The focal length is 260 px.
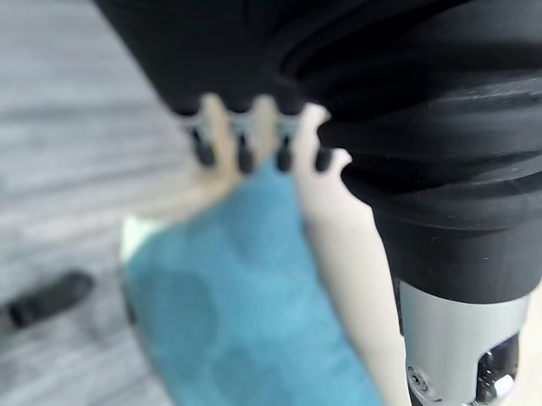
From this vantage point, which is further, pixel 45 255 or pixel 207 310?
pixel 45 255

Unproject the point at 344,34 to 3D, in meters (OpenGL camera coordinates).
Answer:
(0.015, 0.042, -0.061)

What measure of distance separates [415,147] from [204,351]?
35.7 cm

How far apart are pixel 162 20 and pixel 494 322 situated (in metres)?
0.14

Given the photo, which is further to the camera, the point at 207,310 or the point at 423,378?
the point at 207,310

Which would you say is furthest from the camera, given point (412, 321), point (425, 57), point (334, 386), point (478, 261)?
point (334, 386)

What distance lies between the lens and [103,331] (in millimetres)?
490

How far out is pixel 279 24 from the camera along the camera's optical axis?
6.3 centimetres

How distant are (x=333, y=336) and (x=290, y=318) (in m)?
0.05

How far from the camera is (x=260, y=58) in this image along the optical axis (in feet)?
0.25

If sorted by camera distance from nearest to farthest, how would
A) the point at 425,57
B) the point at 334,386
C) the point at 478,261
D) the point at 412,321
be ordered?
1. the point at 425,57
2. the point at 478,261
3. the point at 412,321
4. the point at 334,386

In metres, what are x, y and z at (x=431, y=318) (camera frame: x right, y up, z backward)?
(0.059, -0.038, -0.102)

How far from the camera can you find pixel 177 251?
37.4 cm

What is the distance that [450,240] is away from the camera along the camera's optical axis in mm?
81

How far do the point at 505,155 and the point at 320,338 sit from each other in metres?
0.28

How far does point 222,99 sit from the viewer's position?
10.0 cm

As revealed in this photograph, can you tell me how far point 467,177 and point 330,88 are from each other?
0.137 feet

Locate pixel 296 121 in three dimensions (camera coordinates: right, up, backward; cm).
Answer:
(1.0, 5.1, -14.0)

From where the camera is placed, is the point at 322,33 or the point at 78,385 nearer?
the point at 322,33

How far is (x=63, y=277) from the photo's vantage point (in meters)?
0.48

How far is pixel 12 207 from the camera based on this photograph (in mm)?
464

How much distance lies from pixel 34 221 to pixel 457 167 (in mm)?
632

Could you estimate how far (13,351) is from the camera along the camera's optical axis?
42.4cm
